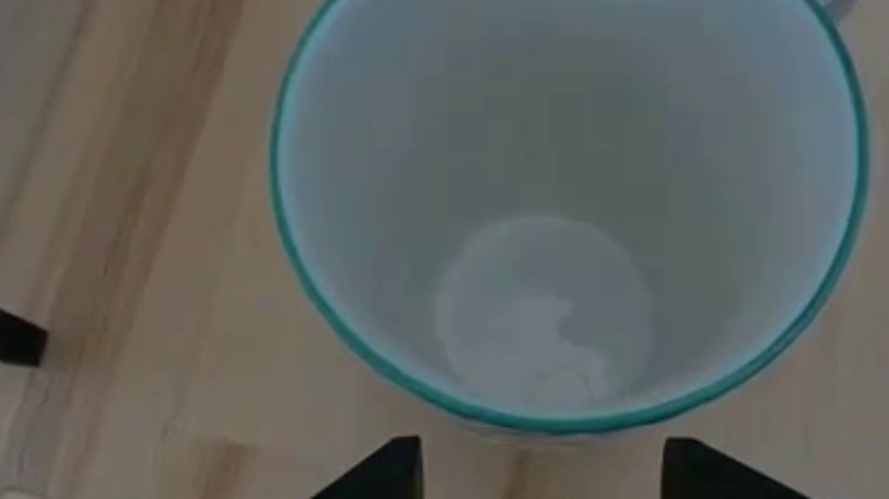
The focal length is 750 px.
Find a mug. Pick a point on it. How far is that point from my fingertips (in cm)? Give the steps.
Where the fingertips would meet: pixel (556, 480), depth ~ 11.0 cm
Mug: pixel (571, 121), depth ~ 16.0 cm
Forward = object depth - fingertip depth = 16.0 - 11.0 = 5.0 cm
Right of the fingertips ~ 0.8 cm
Down from the fingertips ~ -6.8 cm
Distance = sqrt(forward**2 + right**2 + down**2) = sqrt(5.0**2 + 0.8**2 + (-6.8)**2) = 8.5 cm
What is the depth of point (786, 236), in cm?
11.8
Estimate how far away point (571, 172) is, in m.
0.178
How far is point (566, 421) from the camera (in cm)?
9.8
